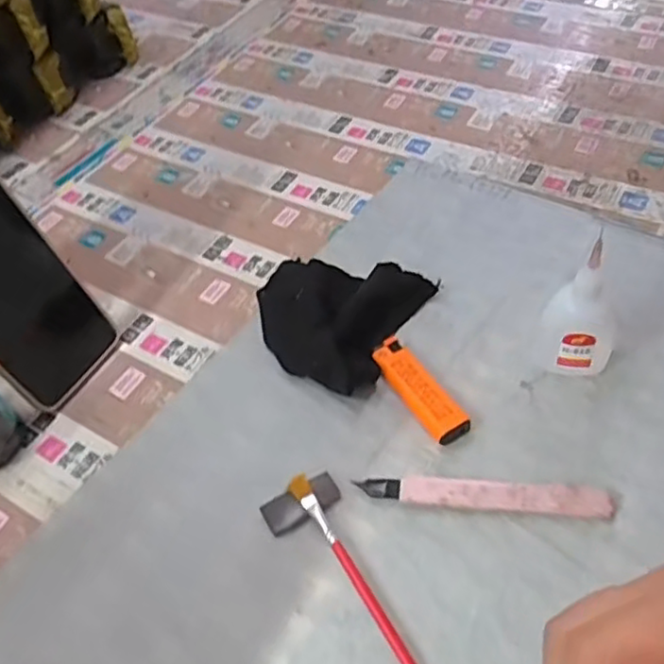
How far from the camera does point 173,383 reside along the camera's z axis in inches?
17.40

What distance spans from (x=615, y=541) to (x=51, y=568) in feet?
0.996

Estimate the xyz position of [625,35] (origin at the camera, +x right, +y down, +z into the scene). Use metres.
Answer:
(0.301, -0.304, 0.650)

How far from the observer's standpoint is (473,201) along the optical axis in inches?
20.65

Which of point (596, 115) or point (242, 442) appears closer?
point (242, 442)

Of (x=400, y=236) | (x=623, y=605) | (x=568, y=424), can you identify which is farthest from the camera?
(x=400, y=236)

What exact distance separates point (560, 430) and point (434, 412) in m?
0.075

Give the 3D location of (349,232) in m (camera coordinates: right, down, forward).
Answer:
(0.014, -0.079, 0.515)

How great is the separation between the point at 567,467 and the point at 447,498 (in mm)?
72

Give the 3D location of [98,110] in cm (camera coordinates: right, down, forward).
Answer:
(-24.5, -23.4, 67.9)

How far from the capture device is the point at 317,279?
1.526ft

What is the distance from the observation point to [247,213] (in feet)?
1.798

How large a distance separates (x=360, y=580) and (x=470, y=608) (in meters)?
0.057

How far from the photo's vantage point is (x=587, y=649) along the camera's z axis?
192 millimetres

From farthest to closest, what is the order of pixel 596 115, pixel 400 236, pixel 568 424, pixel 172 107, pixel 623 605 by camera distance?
pixel 172 107
pixel 596 115
pixel 400 236
pixel 568 424
pixel 623 605

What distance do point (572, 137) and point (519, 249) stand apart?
0.492ft

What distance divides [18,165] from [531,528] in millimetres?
564

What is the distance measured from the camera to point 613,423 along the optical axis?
15.08 inches

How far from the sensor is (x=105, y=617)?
0.342 metres

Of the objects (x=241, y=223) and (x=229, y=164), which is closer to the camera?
(x=241, y=223)

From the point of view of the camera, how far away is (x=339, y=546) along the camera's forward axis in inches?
13.54

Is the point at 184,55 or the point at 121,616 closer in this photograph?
the point at 121,616

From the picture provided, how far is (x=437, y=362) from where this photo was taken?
1.405 ft
